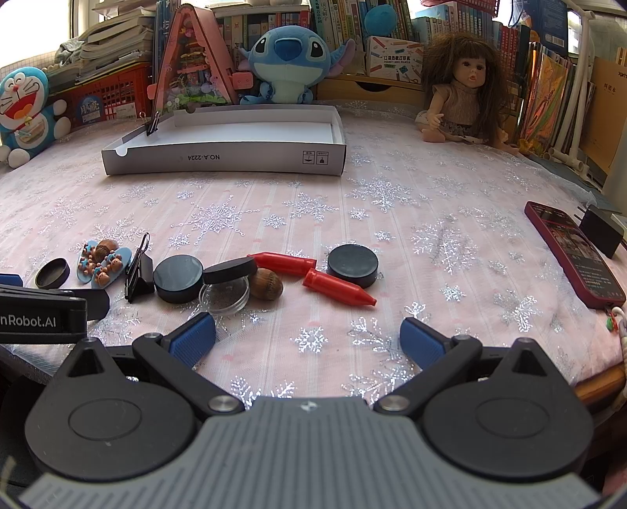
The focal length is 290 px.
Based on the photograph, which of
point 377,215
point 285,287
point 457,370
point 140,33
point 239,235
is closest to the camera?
point 457,370

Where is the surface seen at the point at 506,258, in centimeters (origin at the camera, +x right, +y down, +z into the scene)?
(16.9, 0.8, 21.0)

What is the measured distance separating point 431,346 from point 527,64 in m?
0.77

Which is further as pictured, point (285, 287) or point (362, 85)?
point (362, 85)

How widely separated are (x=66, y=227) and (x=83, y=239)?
0.04 meters

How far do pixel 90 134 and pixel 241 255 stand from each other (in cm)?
59.4

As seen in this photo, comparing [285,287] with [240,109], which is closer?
[285,287]

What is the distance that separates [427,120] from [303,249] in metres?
0.42

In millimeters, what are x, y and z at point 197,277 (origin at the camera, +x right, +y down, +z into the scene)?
(-68, 17, 169)

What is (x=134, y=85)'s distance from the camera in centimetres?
50.4

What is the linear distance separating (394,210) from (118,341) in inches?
9.44

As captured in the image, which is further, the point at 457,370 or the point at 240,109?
the point at 240,109

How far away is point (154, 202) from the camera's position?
255 millimetres

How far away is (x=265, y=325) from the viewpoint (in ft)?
0.51

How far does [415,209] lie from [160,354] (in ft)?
0.82

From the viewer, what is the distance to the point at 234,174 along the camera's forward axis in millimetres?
304

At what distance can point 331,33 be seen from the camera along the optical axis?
0.53 meters

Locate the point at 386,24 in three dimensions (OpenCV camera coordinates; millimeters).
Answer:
(164, -476, 467)

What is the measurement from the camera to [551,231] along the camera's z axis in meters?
0.24

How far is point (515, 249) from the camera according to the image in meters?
0.22

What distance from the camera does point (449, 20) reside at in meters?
0.44

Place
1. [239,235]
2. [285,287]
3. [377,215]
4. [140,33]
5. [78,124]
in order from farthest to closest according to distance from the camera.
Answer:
[78,124], [140,33], [377,215], [239,235], [285,287]

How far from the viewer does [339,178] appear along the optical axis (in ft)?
1.01
